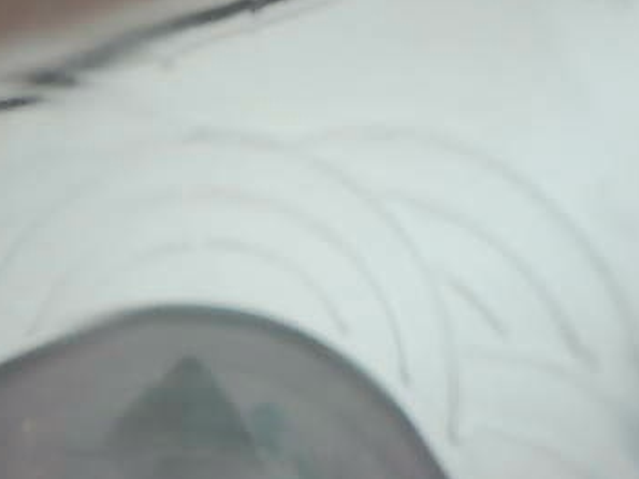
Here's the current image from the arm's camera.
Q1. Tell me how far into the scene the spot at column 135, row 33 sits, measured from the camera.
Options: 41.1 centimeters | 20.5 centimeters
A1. 41.1 centimeters

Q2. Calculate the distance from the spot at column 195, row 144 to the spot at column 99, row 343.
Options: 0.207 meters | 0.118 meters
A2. 0.118 meters

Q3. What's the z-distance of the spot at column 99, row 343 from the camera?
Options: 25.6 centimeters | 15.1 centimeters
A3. 25.6 centimeters

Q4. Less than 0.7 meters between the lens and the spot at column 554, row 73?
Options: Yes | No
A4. Yes

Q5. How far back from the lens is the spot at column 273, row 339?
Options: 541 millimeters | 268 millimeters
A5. 268 millimeters

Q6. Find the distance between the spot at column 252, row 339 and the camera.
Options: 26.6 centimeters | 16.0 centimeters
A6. 26.6 centimeters

